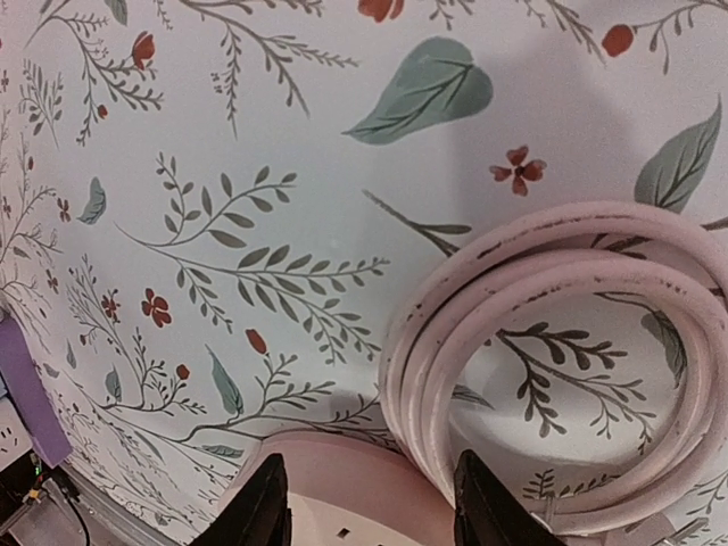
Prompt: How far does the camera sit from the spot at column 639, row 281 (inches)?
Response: 2.8

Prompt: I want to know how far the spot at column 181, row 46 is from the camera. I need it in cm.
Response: 9.1

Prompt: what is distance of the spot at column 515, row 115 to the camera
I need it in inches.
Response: 2.9

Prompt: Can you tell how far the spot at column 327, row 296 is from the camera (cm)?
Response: 10.6

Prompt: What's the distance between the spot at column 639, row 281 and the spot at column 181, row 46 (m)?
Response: 0.134

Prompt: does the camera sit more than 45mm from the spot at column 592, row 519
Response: Yes

